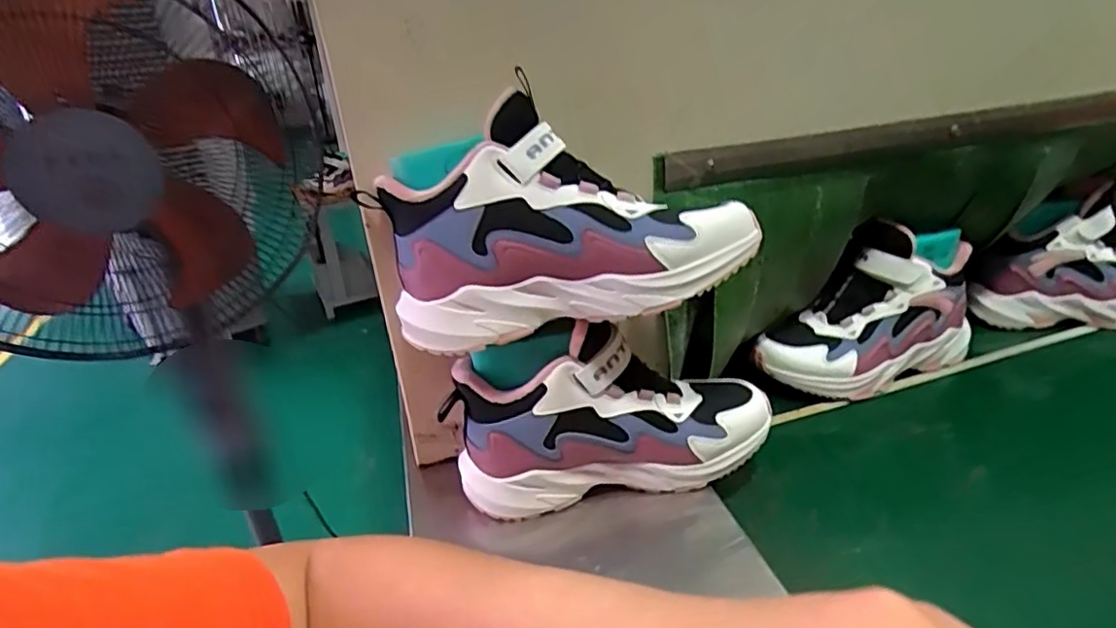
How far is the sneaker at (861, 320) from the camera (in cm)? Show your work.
Opposite edges: (754, 340), (970, 340)
Actual size parallel to the image plane ≈ 22.0 cm
Apparent size = 970 - 754 = 216 px
Focal length ≈ 630 px
Depth = focal length · actual size / apparent size = 630 · 22.0 / 216 = 64.2 cm
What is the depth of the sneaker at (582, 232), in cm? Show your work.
Opposite edges: (402, 333), (752, 209)
Actual size parallel to the image plane ≈ 25.2 cm
Apparent size = √((752 - 402)² + (333 - 209)²) = 371 px
Depth = focal length · actual size / apparent size = 630 · 25.2 / 371 = 42.8 cm
